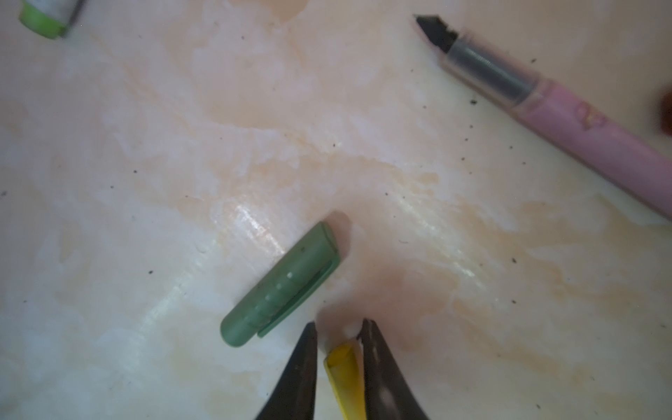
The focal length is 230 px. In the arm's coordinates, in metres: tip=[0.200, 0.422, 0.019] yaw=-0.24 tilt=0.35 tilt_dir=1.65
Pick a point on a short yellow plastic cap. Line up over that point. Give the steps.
Short yellow plastic cap: at (345, 378)
Spot straight below the gripper: (338, 327)
Gap right in the picture ≈ 0.003 m
Gap up in the picture ≈ -0.014 m
Picture right, in the arm's axes = (cos(yaw), sin(yaw)) = (cos(-0.24), sin(-0.24)) = (0.971, -0.238)
Picture up, in the arm's axes = (-sin(yaw), cos(yaw)) = (0.238, 0.971)
Move = gap right × picture right + gap up × picture up = 0.003 × (0.971, -0.238) + (-0.014) × (0.238, 0.971) = (0.000, -0.014) m
Goal = tip + move = (0.200, 0.422) + (0.000, -0.014) = (0.200, 0.408) m
Length of the move = √(0.000² + (-0.014)²) = 0.014 m
Lined up to begin with (within 0.02 m)? 0.014 < 0.02, so yes
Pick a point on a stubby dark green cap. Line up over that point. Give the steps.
Stubby dark green cap: at (282, 287)
Spot straight below the gripper: (338, 327)
Gap right in the picture ≈ -0.020 m
Gap up in the picture ≈ 0.021 m
Picture right, in the arm's axes = (cos(yaw), sin(yaw)) = (cos(-0.24), sin(-0.24)) = (0.971, -0.238)
Picture up, in the arm's axes = (-sin(yaw), cos(yaw)) = (0.238, 0.971)
Move = gap right × picture right + gap up × picture up = -0.020 × (0.971, -0.238) + 0.021 × (0.238, 0.971) = (-0.014, 0.025) m
Goal = tip + move = (0.200, 0.422) + (-0.014, 0.025) = (0.186, 0.447) m
Length of the move = √((-0.014)² + 0.025²) = 0.029 m
Lined up to begin with (within 0.02 m)? 0.029 ≥ 0.02, so no
